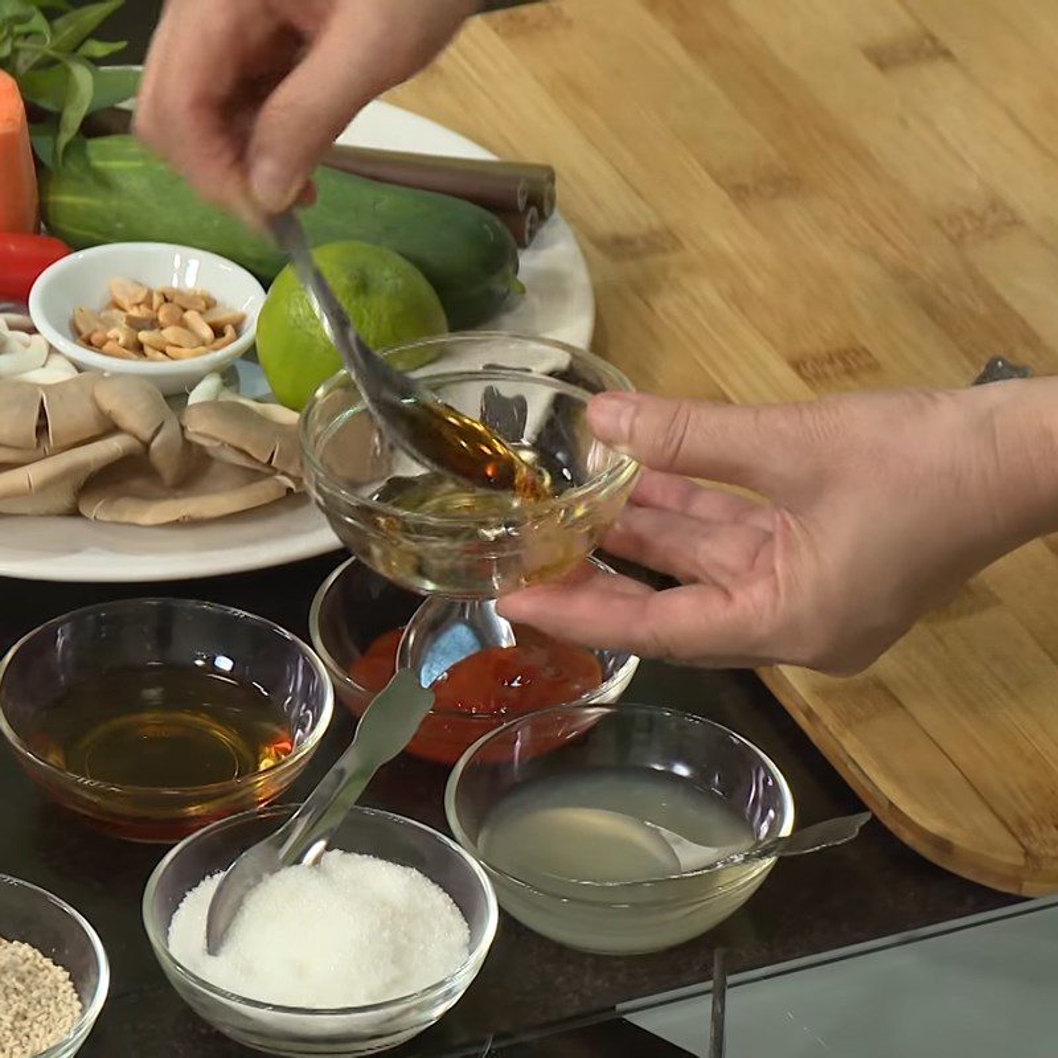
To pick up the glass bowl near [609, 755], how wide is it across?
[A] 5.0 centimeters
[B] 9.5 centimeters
[B] 9.5 centimeters

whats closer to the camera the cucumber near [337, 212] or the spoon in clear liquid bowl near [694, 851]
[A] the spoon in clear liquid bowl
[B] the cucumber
[A] the spoon in clear liquid bowl

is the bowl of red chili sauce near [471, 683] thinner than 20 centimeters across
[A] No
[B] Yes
[B] Yes

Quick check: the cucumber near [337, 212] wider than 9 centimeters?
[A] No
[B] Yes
[A] No

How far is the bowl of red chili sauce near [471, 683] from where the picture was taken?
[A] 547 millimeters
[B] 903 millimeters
[B] 903 millimeters

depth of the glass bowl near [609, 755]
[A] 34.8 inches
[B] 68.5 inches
[A] 34.8 inches

